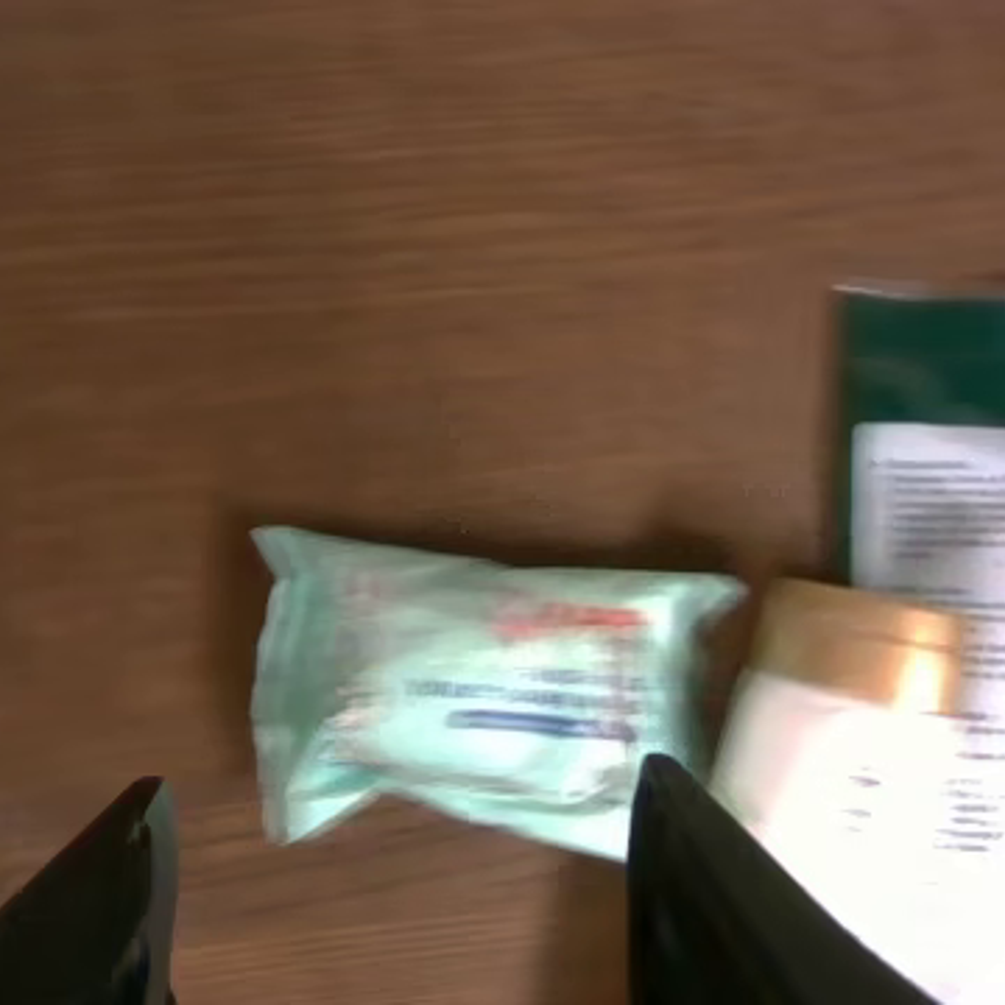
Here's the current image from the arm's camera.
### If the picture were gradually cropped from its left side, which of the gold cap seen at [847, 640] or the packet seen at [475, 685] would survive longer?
the gold cap

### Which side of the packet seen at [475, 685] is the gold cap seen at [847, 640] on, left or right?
right

